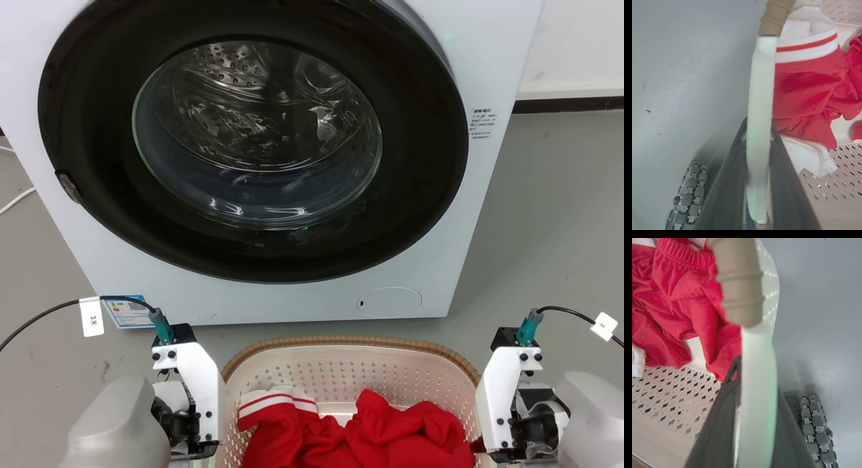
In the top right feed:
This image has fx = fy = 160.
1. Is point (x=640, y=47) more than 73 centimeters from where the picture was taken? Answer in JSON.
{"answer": false}
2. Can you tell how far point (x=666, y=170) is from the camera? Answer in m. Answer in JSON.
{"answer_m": 0.454}
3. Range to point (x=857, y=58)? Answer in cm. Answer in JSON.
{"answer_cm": 22.8}
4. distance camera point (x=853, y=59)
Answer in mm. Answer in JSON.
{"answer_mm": 228}
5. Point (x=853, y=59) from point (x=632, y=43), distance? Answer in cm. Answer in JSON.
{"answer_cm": 45.3}
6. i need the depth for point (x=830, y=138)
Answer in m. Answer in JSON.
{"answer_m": 0.251}
